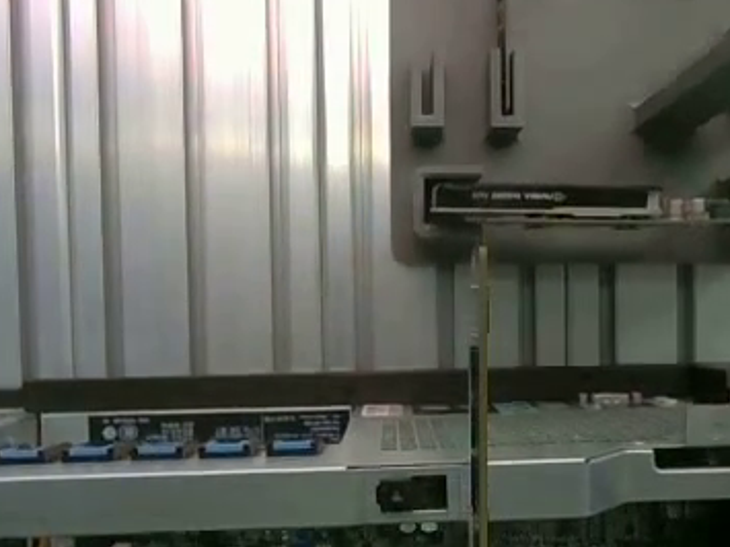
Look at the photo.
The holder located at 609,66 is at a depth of 385 mm.
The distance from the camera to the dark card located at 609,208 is 310 mm.
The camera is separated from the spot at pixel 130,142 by 401 mm.
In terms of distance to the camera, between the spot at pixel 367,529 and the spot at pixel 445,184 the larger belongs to the spot at pixel 367,529.
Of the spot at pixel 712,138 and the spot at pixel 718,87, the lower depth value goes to the spot at pixel 718,87.
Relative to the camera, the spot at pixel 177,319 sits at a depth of 395 mm.
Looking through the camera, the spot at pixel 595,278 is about 391 mm away.
